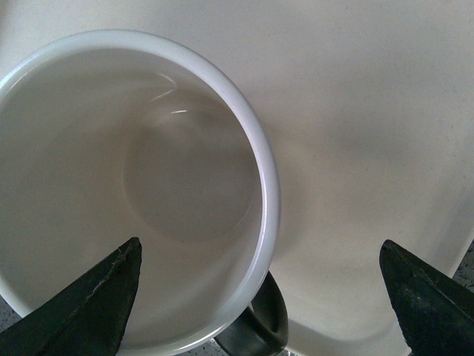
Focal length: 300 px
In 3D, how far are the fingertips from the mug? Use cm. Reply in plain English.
The mug is 10.5 centimetres away.
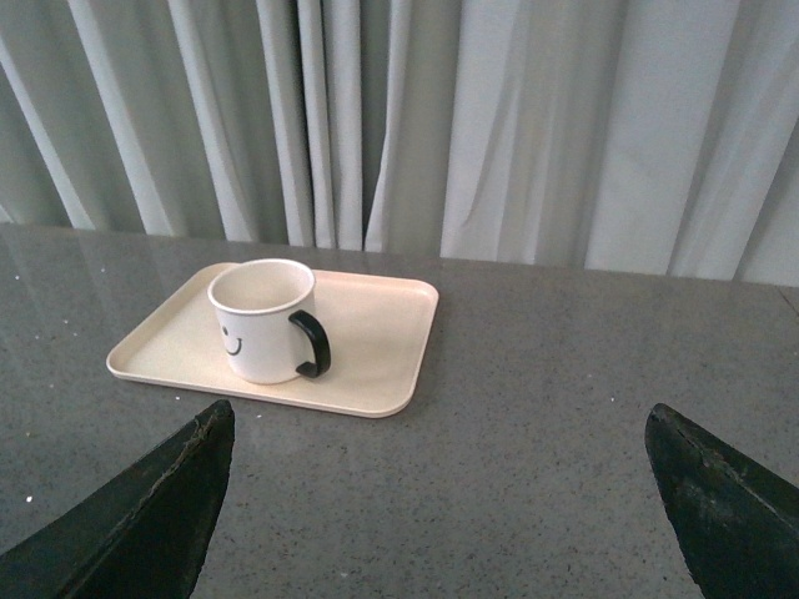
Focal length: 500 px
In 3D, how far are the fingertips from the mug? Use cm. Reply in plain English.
The mug is 35.0 centimetres away.
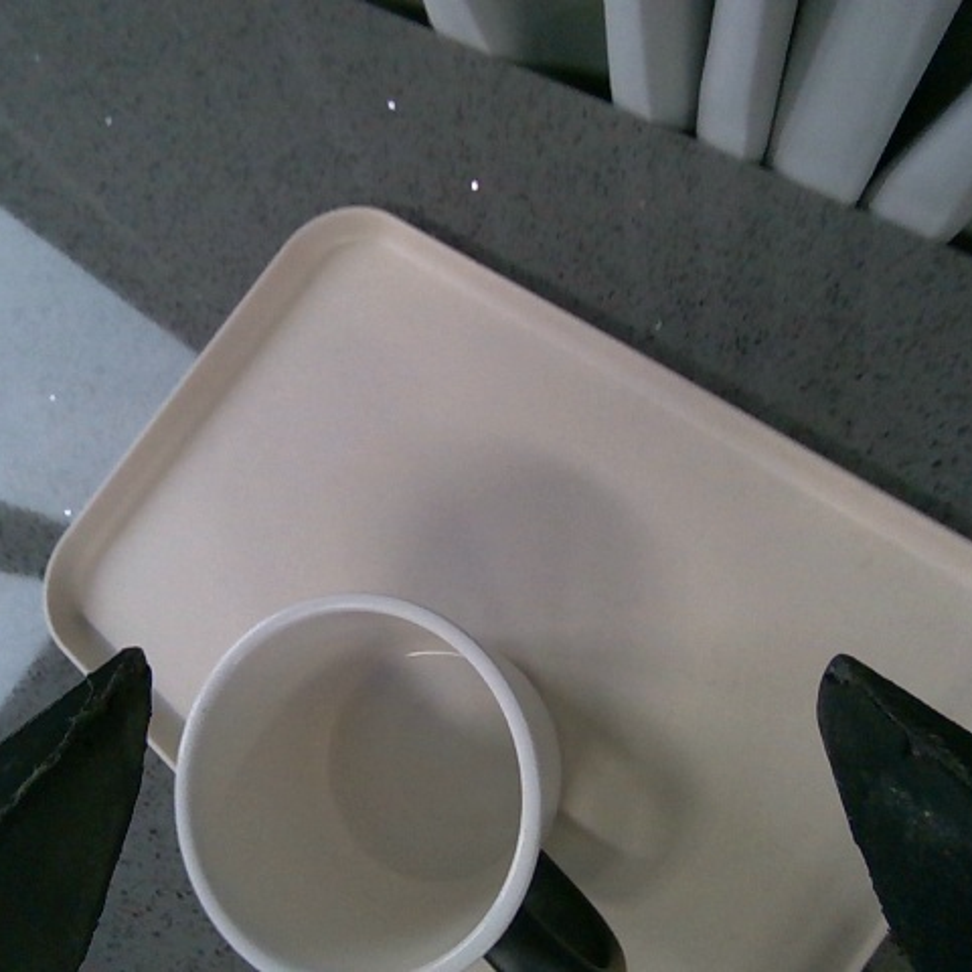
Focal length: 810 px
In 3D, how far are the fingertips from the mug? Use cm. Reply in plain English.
The mug is 19.4 centimetres away.
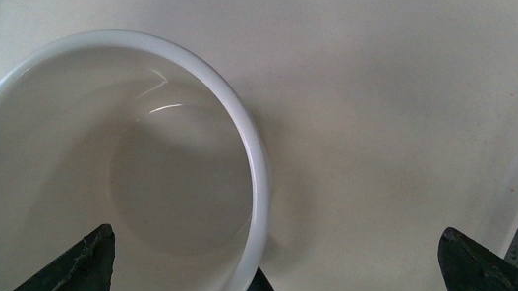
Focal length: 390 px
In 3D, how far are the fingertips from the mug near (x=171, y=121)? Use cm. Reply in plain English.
The mug is 11.4 centimetres away.
